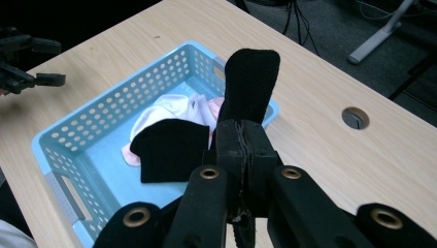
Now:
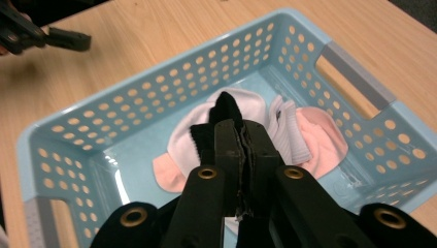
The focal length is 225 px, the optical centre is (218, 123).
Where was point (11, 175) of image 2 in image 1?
[18, 180]
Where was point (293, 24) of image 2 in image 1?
[195, 49]
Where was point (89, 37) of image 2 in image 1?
[64, 76]
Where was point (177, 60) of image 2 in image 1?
[127, 81]
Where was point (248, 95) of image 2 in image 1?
[179, 97]
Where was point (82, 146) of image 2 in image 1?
[71, 147]
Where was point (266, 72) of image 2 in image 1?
[190, 81]
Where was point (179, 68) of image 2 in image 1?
[129, 86]
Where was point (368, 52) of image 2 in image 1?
hidden
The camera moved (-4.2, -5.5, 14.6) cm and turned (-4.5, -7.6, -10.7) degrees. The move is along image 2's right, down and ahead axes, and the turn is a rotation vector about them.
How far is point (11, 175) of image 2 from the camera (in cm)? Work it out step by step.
Same point in image 1: (18, 180)
Lens distortion: small
Corrected for the turn = (18, 180) rotated by (4.5, 7.6, 10.7) degrees = (63, 126)
Disparity in x = 63 − 11 = 52 px
Pixels from centre = 63 − 218 = -155 px
Depth = (focal length × move right − pixels from centre × move ahead) ÷ disparity = (225 × (-4.2) − (-155) × 14.6) ÷ 52 = (-945 − (-2263)) ÷ 52 = 1318 ÷ 52 = 25.3 cm
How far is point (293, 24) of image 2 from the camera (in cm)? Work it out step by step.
Same point in image 1: (195, 49)
Lens distortion: small
Corrected for the turn = (195, 49) rotated by (4.5, 7.6, 10.7) degrees = (241, 29)
Disparity in x = 241 − 293 = -52 px
Pixels from centre = 241 − 218 = 23 px
Depth = (focal length × move right − pixels from centre × move ahead) ÷ disparity = (225 × (-4.2) − 23 × 14.6) ÷ (-52) = (-945 − 335.8) ÷ (-52) = -1280.8 ÷ (-52) = 24.6 cm
